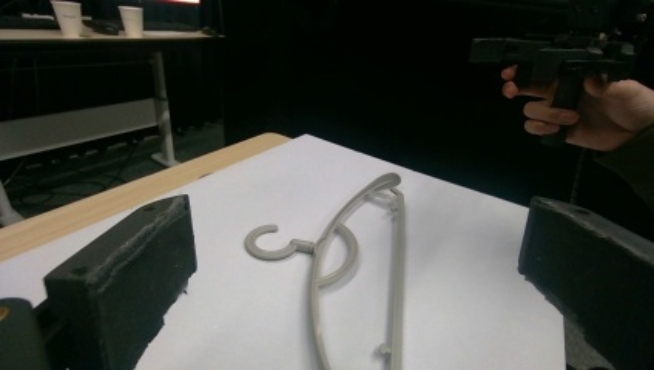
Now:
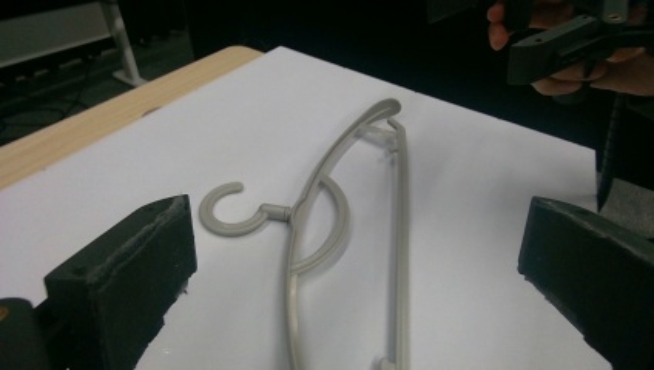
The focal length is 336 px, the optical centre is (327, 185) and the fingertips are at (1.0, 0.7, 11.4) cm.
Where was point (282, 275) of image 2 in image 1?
[307, 287]
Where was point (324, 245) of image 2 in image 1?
[340, 269]
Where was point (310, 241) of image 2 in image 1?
[328, 266]
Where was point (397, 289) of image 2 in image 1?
[394, 302]
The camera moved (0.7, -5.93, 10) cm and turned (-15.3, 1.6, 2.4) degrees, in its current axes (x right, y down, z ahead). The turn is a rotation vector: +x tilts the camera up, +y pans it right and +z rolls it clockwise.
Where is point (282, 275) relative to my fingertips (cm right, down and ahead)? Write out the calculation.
Match in image 1: (307, 287)
Lens distortion: small
With the camera's turn undone = (307, 287) rotated by (15.3, -1.6, -2.4) degrees = (301, 195)
Shift in y = 195 - 275 = -80 px
Pixels from centre = 195 - 185 = 10 px
Depth = (focal length * move down - pixels from centre * move ahead) / shift = (336 * (-5.93) - 10 * 10) / (-80) = (-1992.48 - 100) / (-80) = -2092.48 / (-80) = 26.2 cm
Right of the camera = (x - centre x) * depth / focal length = (282 - 327) * 26.2 / 336 = -3.5 cm
Down from the camera = (y - centre y) * depth / focal length = (275 - 185) * 26.2 / 336 = 7.0 cm
Offset = (right, down, depth) - fingertips = (-3.5, 7.0, 26.2) - (1.0, 0.7, 11.4) = (-4.5, 6.3, 14.8) cm
Would closing now pinch that exact spot? no
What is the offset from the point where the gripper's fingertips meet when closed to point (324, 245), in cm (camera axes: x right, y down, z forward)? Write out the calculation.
Match in image 1: (340, 269)
Lens distortion: small
With the camera's turn undone = (340, 269) rotated by (15.3, -1.6, -2.4) degrees = (332, 177)
Shift in y = 177 - 245 = -68 px
Pixels from centre = 177 - 185 = -8 px
Depth = (focal length * move down - pixels from centre * move ahead) / shift = (336 * (-5.93) - (-8) * 10) / (-68) = (-1992.48 - (-80)) / (-68) = -1912.48 / (-68) = 28.1 cm
Right of the camera = (x - centre x) * depth / focal length = (324 - 327) * 28.1 / 336 = -0.3 cm
Down from the camera = (y - centre y) * depth / focal length = (245 - 185) * 28.1 / 336 = 5.0 cm
Offset = (right, down, depth) - fingertips = (-0.3, 5.0, 28.1) - (1.0, 0.7, 11.4) = (-1.3, 4.3, 16.7) cm
Would closing now pinch that exact spot? no
